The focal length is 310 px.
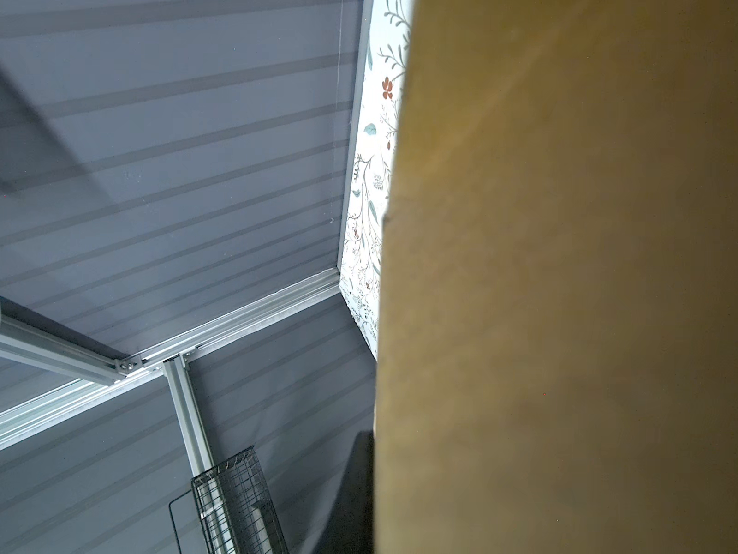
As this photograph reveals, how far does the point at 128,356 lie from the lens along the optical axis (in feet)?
2.022

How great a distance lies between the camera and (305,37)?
30.0 centimetres

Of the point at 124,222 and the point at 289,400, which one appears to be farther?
the point at 289,400

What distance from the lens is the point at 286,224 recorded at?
0.529 metres

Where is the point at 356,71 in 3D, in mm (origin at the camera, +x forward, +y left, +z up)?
(359, 15, 224)

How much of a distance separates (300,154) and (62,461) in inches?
25.52

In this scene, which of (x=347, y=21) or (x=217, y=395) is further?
(x=217, y=395)

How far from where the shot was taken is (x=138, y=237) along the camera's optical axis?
398 millimetres

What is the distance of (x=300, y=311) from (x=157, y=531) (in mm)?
426

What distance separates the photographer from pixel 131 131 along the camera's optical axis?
11.55 inches

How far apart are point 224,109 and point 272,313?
45.8 centimetres

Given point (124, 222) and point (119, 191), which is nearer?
point (119, 191)

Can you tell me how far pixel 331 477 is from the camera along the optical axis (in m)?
0.614

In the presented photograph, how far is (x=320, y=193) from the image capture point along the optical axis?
0.504m

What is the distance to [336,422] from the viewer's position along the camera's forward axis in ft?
2.145

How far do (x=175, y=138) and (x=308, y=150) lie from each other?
155 millimetres

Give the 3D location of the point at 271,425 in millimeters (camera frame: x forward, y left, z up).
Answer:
(633, 194, -277)
